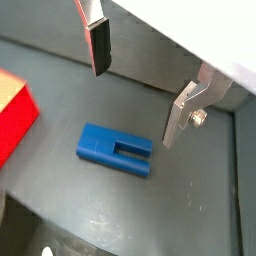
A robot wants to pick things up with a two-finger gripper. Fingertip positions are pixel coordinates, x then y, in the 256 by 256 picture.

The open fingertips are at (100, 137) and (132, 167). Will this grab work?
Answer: No

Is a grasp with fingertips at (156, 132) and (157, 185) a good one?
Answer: No

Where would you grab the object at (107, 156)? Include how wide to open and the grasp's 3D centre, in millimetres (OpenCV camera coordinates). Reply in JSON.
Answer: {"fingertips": [[108, 178], [120, 128]], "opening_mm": 61, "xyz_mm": [-14, 25, 223]}

